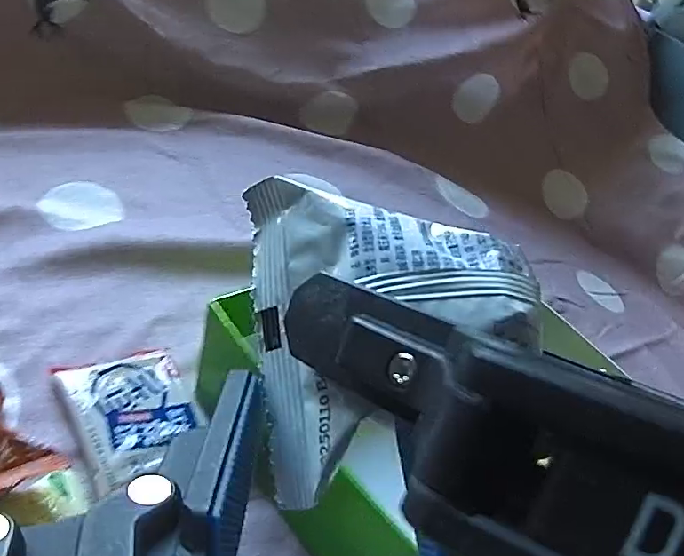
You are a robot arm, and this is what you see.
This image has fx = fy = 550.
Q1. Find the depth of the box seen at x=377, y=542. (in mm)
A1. 193 millimetres

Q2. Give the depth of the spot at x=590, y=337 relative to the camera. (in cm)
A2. 47.9 centimetres

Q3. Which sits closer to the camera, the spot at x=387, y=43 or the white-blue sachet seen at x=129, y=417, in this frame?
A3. the white-blue sachet seen at x=129, y=417

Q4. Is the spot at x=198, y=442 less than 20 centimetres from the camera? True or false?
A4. true

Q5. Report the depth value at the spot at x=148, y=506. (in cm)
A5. 7.4 centimetres

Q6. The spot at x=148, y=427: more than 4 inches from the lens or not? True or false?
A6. true

